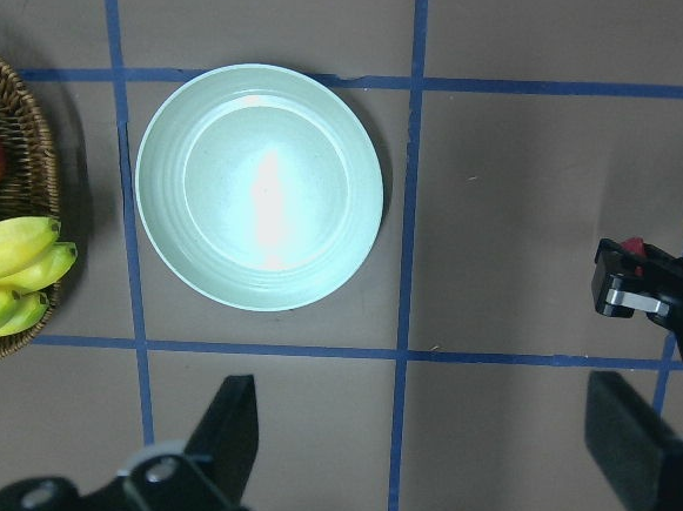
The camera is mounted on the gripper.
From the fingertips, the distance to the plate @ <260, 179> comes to 32.7 centimeters.
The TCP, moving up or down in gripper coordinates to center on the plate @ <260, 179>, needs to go 3.5 centimeters up.
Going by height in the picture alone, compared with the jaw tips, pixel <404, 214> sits higher.
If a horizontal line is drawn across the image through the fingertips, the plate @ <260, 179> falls above it.
